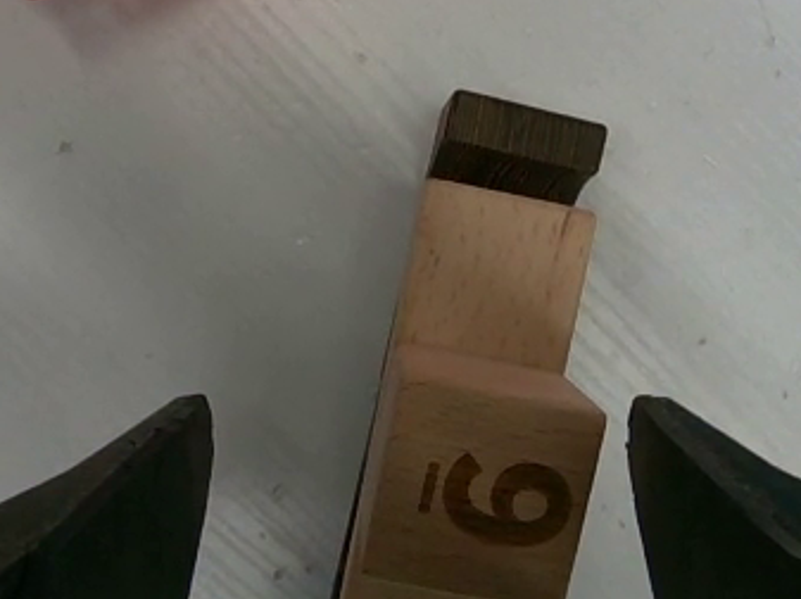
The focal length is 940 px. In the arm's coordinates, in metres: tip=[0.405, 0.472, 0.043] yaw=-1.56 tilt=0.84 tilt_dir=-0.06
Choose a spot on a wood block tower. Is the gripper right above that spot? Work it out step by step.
Wood block tower: at (476, 410)
Spot straight below the gripper: (426, 393)
Offset right in the picture ≈ 0.006 m
Offset up in the picture ≈ 0.000 m
Picture right, in the arm's axes = (cos(yaw), sin(yaw)) = (cos(-1.56), sin(-1.56)) = (0.011, -1.000)
Picture up, in the arm's axes = (-sin(yaw), cos(yaw)) = (1.000, 0.011)
Move = offset right × picture right + offset up × picture up = 0.006 × (0.011, -1.000) + 0.000 × (1.000, 0.011) = (0.000, -0.006) m
New position = tip + move = (0.405, 0.472) + (0.000, -0.006) = (0.405, 0.466) m
Distance to move = √(0.000² + (-0.006)²) = 0.006 m
Lined up (within 0.02 m)? 0.006 < 0.02, so yes
